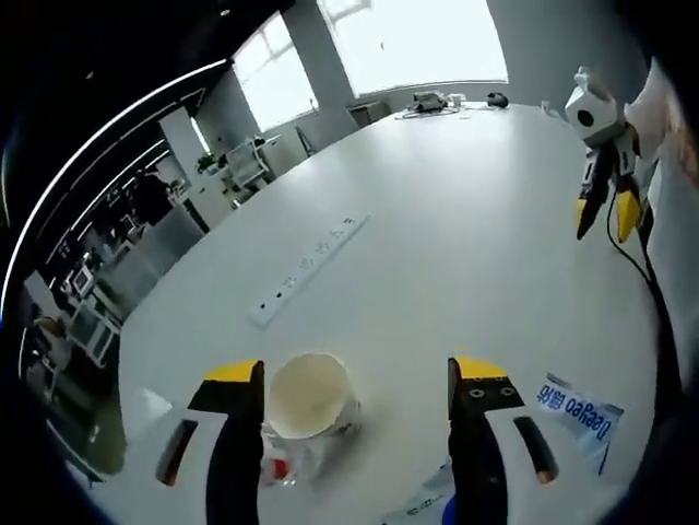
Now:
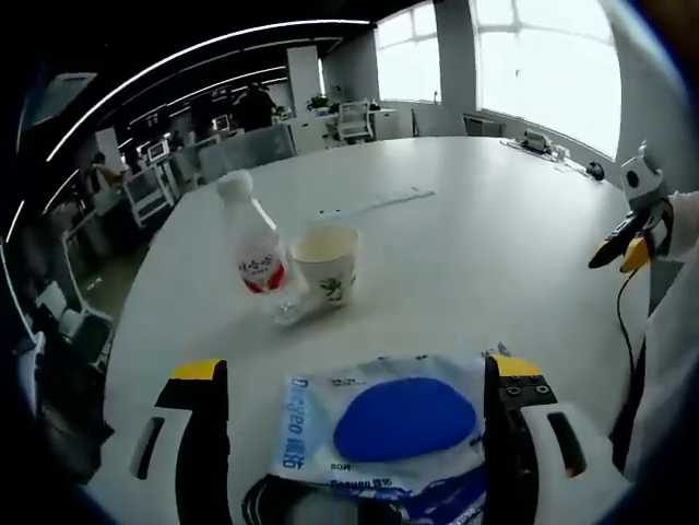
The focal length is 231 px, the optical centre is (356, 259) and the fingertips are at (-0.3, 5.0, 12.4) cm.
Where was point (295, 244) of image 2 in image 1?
[275, 416]
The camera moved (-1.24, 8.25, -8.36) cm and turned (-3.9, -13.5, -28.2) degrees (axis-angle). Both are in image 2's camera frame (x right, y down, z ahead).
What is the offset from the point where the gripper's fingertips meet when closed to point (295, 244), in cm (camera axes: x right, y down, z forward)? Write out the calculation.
Same point in image 1: (275, 416)
Lens distortion: too large to triangulate
Depth by eye: about 24.4 cm
Right of the camera: about -6.6 cm
Down from the camera: about -1.7 cm
Offset = (right, down, depth) - fingertips = (-6.6, -1.7, 24.4) - (-0.3, 5.0, 12.4) = (-6.3, -6.7, 12.0) cm
Is that point where the fingertips would close? no
